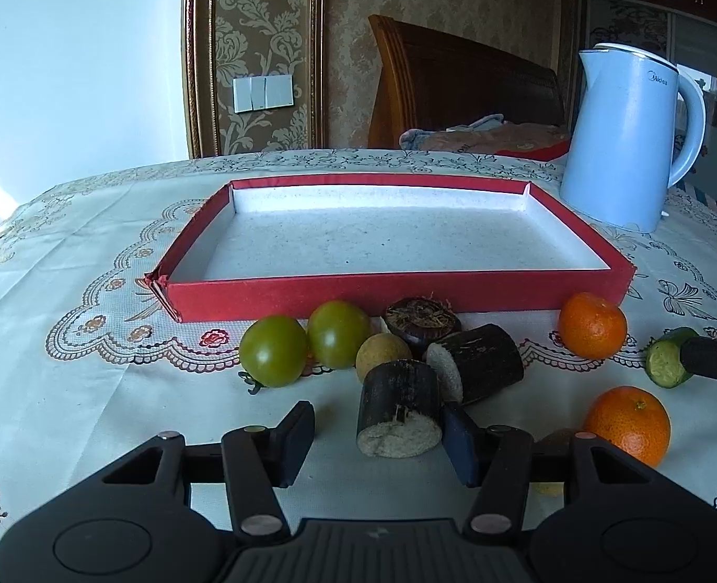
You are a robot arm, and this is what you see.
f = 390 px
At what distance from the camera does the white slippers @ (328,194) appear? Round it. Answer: This photo doesn't show any white slippers.
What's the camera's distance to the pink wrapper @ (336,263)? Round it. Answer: I can't find the pink wrapper in this picture.
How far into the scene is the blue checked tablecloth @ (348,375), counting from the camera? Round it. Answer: There isn't a blue checked tablecloth in this view.
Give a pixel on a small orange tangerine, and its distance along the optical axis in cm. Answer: (591,326), 19 centimeters
